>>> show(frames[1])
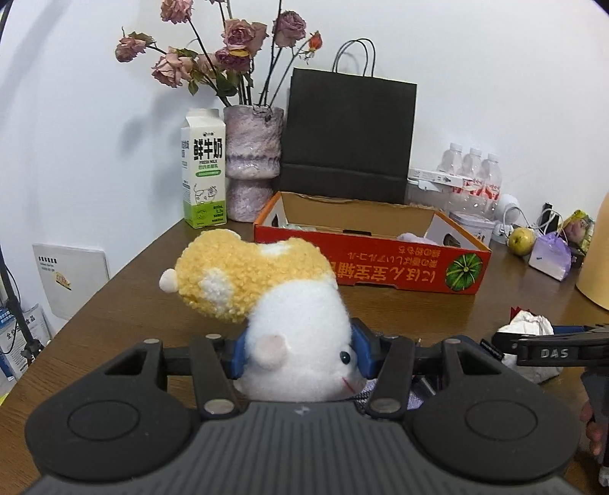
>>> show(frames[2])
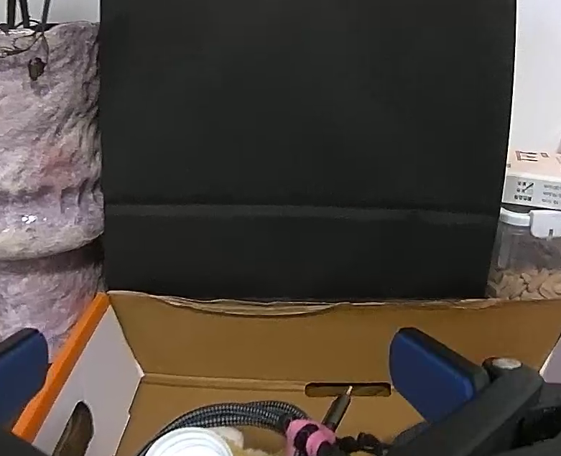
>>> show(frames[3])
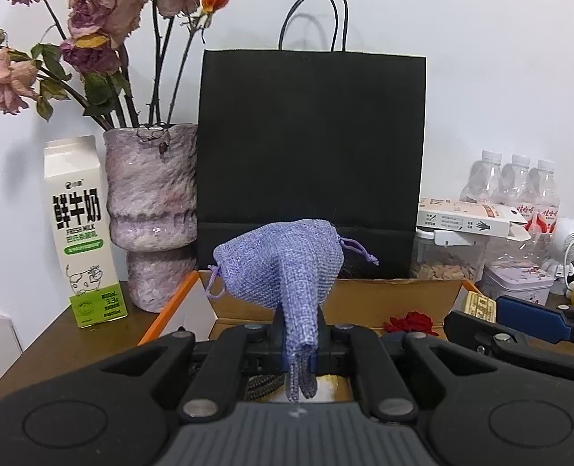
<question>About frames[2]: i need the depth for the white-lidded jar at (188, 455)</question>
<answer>~209 millimeters</answer>
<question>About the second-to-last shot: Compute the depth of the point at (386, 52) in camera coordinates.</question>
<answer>~296 millimeters</answer>
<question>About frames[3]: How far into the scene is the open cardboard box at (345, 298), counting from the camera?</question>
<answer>~377 millimeters</answer>
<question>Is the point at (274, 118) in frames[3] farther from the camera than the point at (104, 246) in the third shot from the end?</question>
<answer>no</answer>
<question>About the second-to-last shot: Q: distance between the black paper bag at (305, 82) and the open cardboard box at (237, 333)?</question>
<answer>~162 millimeters</answer>
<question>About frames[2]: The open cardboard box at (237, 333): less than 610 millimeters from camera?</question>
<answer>yes</answer>
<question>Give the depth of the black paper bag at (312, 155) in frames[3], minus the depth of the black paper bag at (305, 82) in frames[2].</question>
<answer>50 millimeters</answer>
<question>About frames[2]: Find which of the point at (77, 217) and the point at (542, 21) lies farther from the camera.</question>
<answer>the point at (542, 21)</answer>
